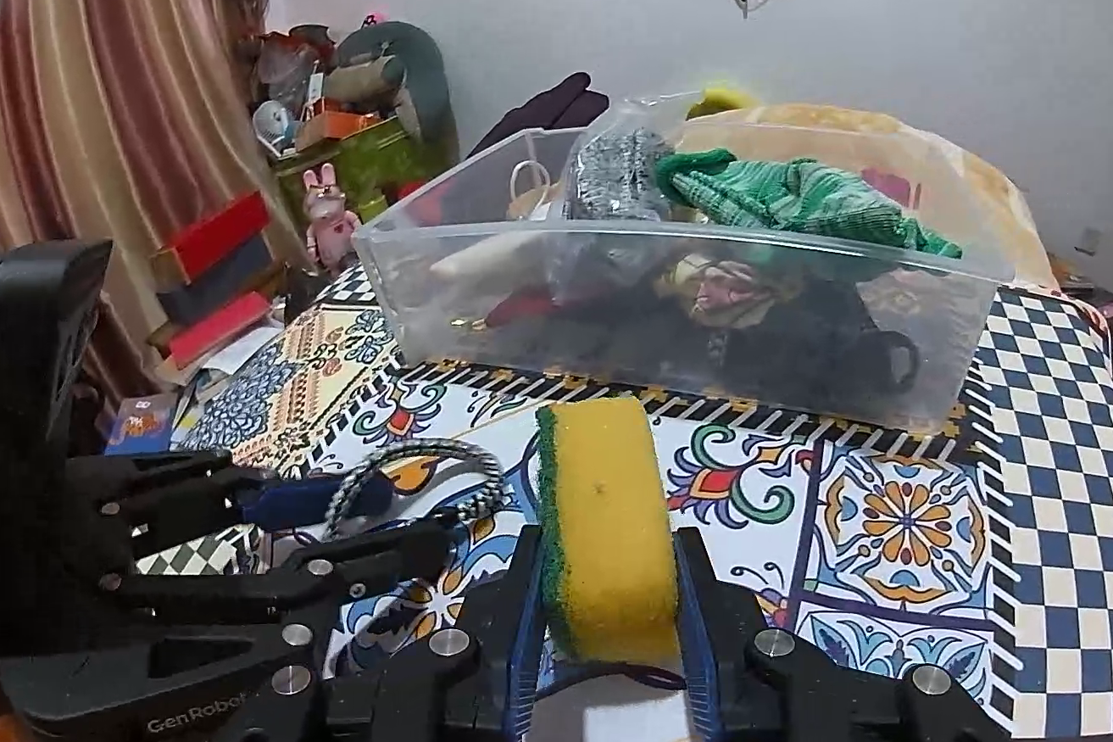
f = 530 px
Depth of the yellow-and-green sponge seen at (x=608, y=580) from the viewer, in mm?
Depth: 103mm.

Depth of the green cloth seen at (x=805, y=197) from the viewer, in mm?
Depth: 155mm.

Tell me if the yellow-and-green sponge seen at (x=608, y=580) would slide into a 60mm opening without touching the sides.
Yes

